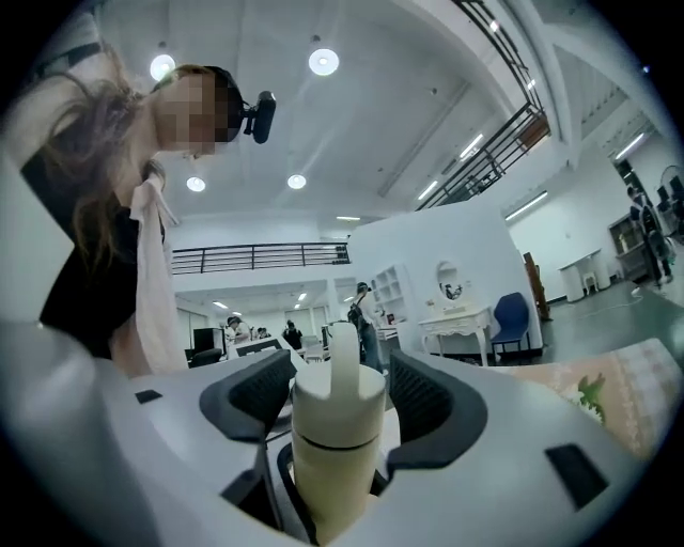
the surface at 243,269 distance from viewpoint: 4.22 meters
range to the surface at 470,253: 1.88 meters
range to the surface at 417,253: 2.76 meters
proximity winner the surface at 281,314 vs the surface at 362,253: The surface at 362,253
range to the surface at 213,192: 4.60 meters
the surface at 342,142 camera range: 4.17 meters
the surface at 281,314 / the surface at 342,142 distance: 8.36 meters
